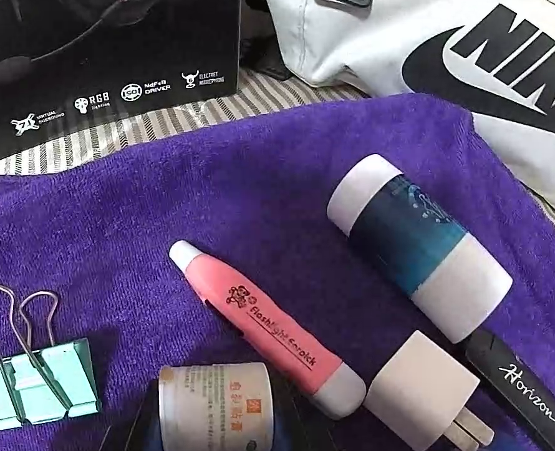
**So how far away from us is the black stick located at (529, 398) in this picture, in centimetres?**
Roughly 12.1 centimetres.

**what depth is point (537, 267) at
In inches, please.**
Roughly 6.1 inches.

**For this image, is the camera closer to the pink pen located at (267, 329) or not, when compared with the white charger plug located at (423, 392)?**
No.

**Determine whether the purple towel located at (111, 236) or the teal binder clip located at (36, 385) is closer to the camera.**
The teal binder clip.

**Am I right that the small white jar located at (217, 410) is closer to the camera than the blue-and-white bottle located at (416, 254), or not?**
Yes.

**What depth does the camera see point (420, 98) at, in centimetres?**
Roughly 18.6 centimetres.

